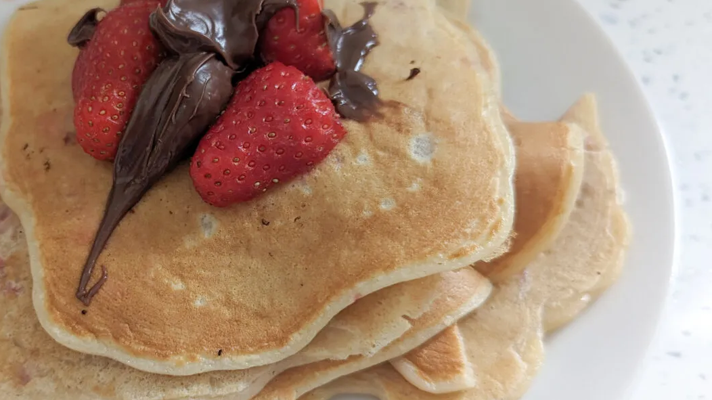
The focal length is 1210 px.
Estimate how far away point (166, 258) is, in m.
0.32
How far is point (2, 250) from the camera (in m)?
0.34
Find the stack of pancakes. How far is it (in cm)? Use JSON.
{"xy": [262, 270], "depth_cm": 31.6}
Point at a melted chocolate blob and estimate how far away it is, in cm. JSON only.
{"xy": [187, 76], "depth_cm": 30.3}
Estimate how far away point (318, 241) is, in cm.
31.5
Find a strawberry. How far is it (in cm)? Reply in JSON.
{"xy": [112, 77], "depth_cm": 31.6}
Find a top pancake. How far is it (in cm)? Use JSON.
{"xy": [278, 234], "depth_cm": 31.7}
